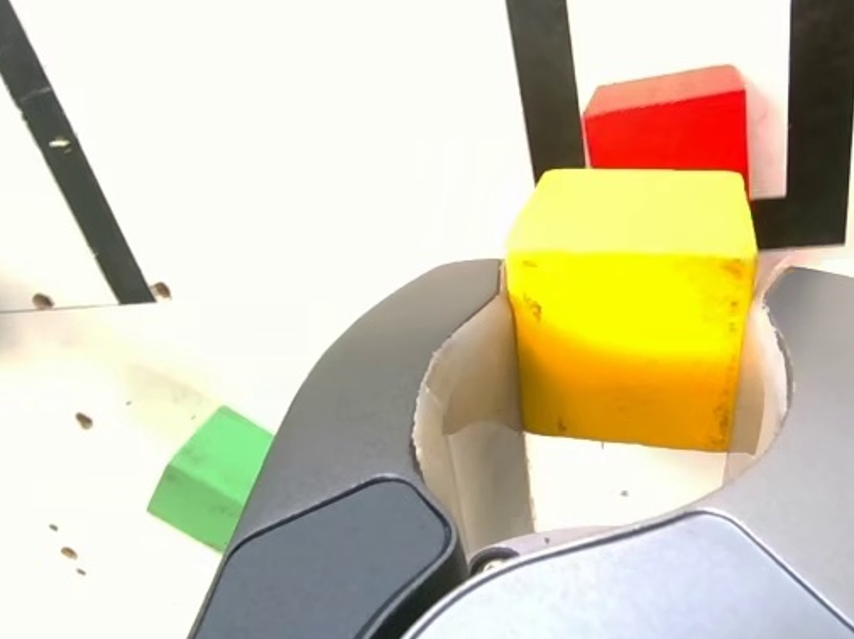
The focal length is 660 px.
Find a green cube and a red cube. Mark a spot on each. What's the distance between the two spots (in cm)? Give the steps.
Green cube: at (203, 489), depth ≈ 27.1 cm
Red cube: at (680, 120), depth ≈ 16.8 cm
Difference in the image plane ≈ 20.9 cm
Depth difference = 27.1 - 16.8 = 10.3 cm
Straight-line distance = sqrt(difference in the image plane^2 + depth difference^2) = sqrt(20.9^2 + 10.3^2) = 23.3 cm
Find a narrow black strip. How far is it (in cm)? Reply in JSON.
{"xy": [48, 117], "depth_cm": 24.3}
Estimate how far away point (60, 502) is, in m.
0.363
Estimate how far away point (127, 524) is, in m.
0.361
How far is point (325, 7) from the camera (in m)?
0.205
